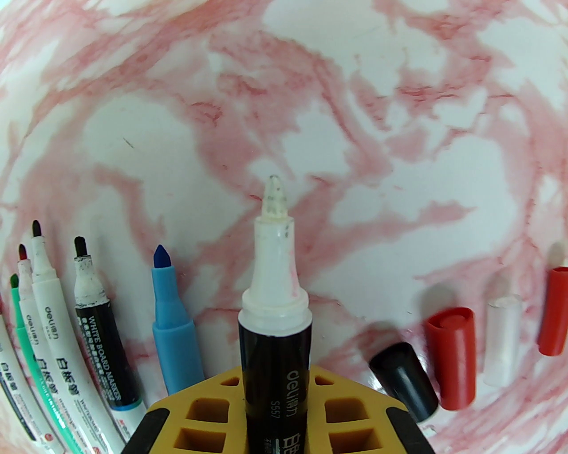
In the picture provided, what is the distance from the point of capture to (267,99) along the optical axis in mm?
95

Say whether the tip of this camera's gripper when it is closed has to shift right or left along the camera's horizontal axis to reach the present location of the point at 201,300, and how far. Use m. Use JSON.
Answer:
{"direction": "left", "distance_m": 0.020}

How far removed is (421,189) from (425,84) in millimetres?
40

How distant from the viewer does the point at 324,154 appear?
0.09 metres

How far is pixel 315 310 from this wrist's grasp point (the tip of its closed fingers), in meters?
0.03

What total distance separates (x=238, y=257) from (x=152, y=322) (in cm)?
4.2

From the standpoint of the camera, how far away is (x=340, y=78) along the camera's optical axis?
0.09m

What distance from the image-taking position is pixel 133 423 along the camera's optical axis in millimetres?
88

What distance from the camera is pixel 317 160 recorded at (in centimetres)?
9.4

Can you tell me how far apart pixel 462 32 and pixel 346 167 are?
0.09m

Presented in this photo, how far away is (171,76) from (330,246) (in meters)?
0.09

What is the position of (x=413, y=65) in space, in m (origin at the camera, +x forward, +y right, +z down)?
(0.089, 0.051, -0.060)

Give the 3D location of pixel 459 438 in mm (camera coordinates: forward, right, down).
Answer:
(90, 86, 99)

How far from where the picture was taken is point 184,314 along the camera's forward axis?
0.09 m

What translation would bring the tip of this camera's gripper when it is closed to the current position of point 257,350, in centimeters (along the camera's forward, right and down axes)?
(-4.0, 0.2, -2.3)

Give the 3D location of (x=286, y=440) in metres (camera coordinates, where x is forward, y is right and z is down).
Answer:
(0.056, 0.003, 0.049)

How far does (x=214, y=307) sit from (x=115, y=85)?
0.321ft

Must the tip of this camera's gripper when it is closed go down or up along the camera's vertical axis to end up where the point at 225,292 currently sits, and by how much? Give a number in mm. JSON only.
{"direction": "up", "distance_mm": 24}

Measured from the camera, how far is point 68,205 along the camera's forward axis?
0.338ft

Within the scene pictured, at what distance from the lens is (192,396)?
69 mm

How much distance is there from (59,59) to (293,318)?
166 millimetres

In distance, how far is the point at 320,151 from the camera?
9.4 centimetres
